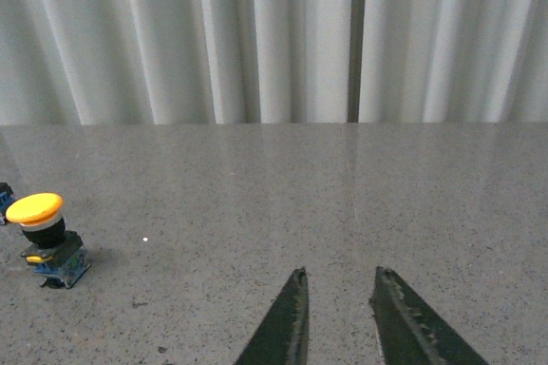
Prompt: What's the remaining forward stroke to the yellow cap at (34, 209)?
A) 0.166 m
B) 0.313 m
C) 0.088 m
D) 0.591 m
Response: A) 0.166 m

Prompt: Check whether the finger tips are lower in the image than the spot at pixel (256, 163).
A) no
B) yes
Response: B) yes

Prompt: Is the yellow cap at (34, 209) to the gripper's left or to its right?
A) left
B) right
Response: A) left

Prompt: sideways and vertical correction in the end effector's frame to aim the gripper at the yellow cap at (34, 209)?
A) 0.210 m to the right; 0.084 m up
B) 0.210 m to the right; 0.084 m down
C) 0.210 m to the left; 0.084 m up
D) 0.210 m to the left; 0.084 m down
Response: D) 0.210 m to the left; 0.084 m down

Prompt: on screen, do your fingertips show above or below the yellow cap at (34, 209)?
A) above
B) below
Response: B) below

